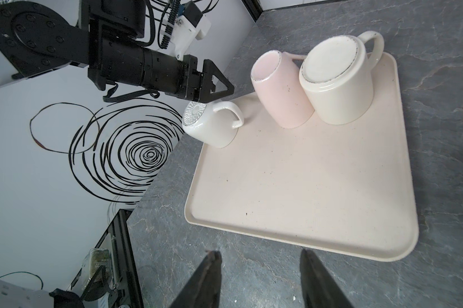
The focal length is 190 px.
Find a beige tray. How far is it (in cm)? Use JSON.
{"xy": [314, 186], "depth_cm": 27.1}
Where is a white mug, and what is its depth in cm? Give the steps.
Position in the image: (335, 76)
Edge pixels: (301, 66), (372, 81)
Size in the image = √((372 - 301)² + (81 - 66)²) = 73 px
True size ≈ 9.2 cm
Depth = focal length × true size / size in the image = 190 × 9.2 / 73 = 23.9 cm
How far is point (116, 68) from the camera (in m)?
0.246
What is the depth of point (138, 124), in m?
0.541
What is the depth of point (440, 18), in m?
0.264
